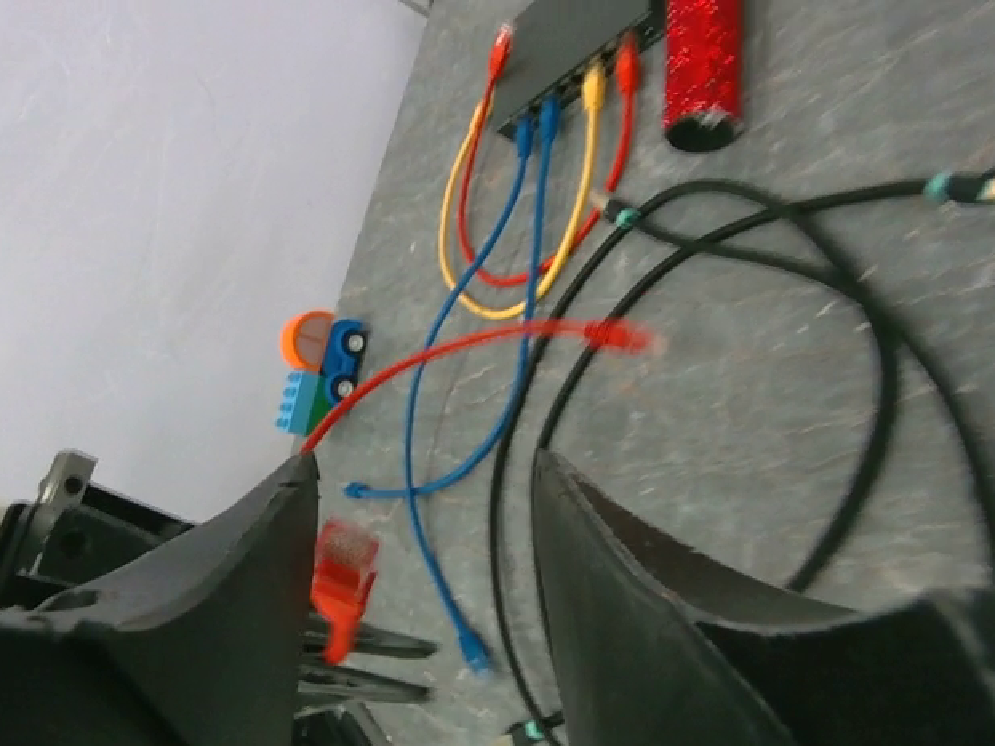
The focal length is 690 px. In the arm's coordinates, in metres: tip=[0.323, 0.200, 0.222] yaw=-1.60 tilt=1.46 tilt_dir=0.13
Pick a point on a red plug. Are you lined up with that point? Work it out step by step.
Red plug: at (339, 585)
Spot straight below the gripper: (894, 590)
Gap right in the image ≈ -0.030 m
Gap up in the image ≈ -0.021 m
Image right, in the arm's axes = (cos(yaw), sin(yaw)) = (cos(-1.60), sin(-1.60)) = (-0.029, -1.000)
Image up, in the arm's axes = (-sin(yaw), cos(yaw)) = (1.000, -0.029)
Move = gap right × image right + gap up × image up = -0.030 × (-0.029, -1.000) + (-0.021) × (1.000, -0.029) = (-0.020, 0.031) m
New position = tip + move = (0.323, 0.200) + (-0.020, 0.031) = (0.303, 0.231) m
Distance to move = √((-0.020)² + 0.031²) = 0.037 m
Lined up (within 0.02 m)? 0.037 ≥ 0.02, so no
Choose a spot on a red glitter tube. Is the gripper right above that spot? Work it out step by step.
Red glitter tube: at (703, 84)
Spot straight below the gripper: (894, 590)
Gap right in the image ≈ 0.000 m
Gap up in the image ≈ 0.256 m
Image right, in the arm's axes = (cos(yaw), sin(yaw)) = (cos(-1.60), sin(-1.60)) = (-0.029, -1.000)
Image up, in the arm's axes = (-sin(yaw), cos(yaw)) = (1.000, -0.029)
Move = gap right × image right + gap up × image up = 0.000 × (-0.029, -1.000) + 0.256 × (1.000, -0.029) = (0.256, -0.007) m
New position = tip + move = (0.323, 0.200) + (0.256, -0.007) = (0.579, 0.193) m
Distance to move = √(0.256² + (-0.007)²) = 0.256 m
Lined up (within 0.02 m)? 0.256 ≥ 0.02, so no
